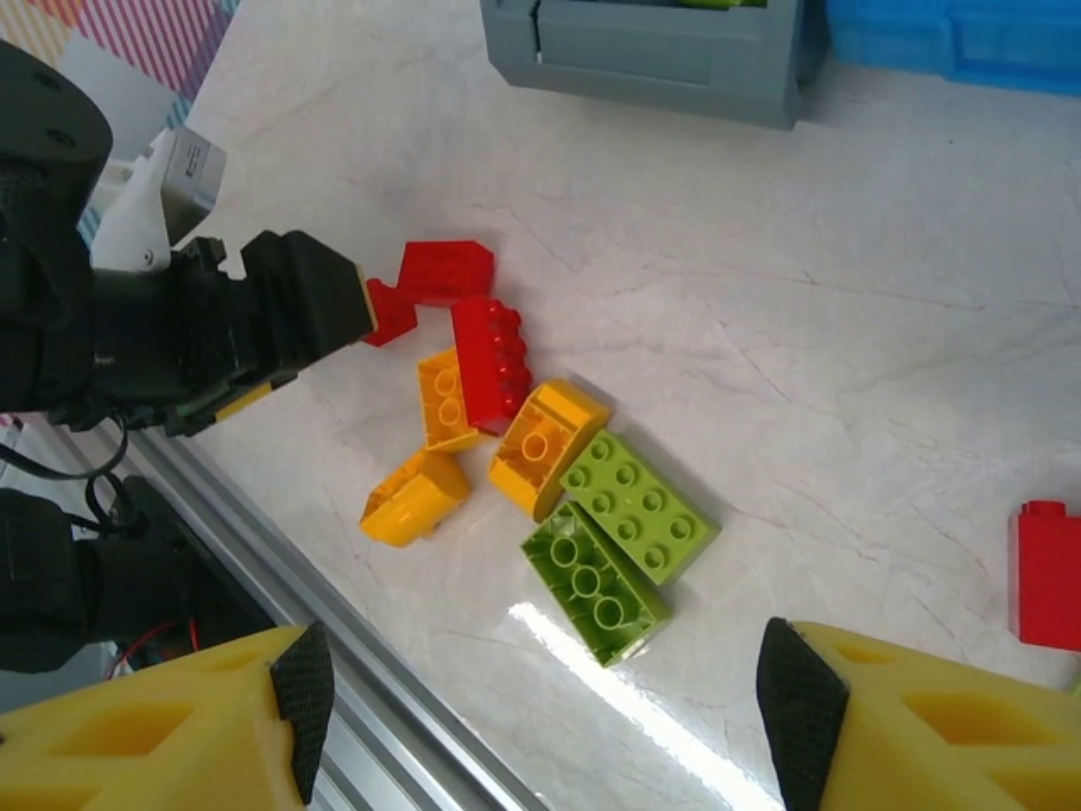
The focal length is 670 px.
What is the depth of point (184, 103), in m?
0.61
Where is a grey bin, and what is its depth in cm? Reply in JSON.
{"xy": [659, 51], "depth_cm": 26.7}
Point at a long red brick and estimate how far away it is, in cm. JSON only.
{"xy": [490, 360], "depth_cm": 31.2}
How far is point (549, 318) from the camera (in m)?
0.34
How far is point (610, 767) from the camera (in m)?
0.28
